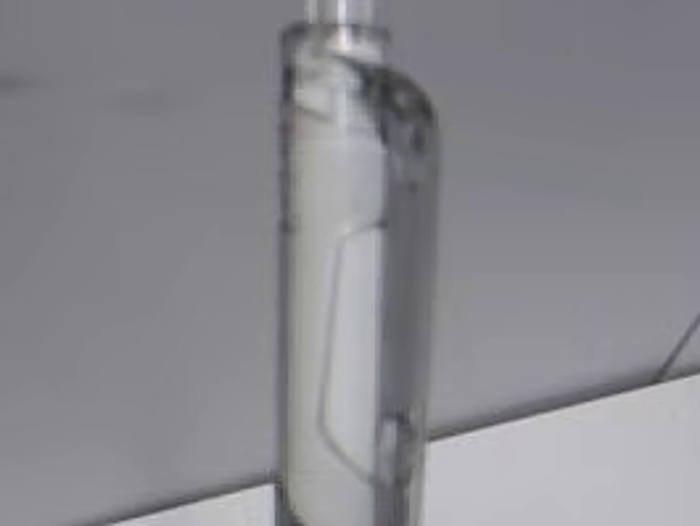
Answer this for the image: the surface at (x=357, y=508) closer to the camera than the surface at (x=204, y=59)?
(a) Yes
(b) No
a
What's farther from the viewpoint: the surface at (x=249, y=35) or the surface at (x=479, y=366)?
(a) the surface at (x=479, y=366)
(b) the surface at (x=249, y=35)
a
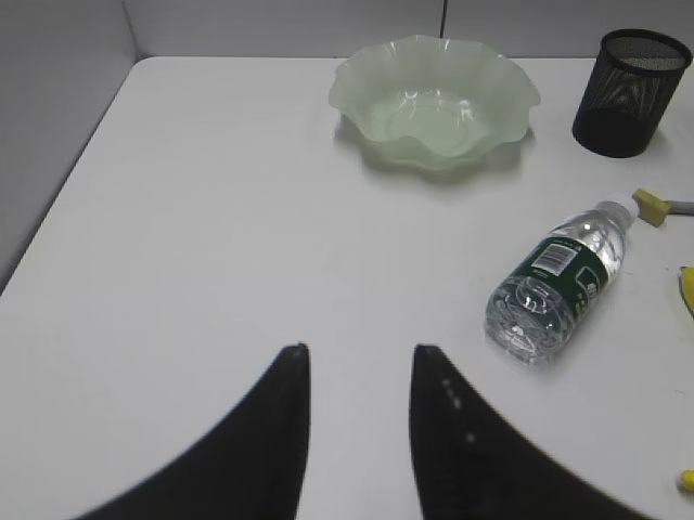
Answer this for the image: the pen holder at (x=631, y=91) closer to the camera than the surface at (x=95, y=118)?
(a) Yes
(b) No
a
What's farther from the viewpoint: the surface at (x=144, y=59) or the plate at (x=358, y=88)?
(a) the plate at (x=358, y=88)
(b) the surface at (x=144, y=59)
b
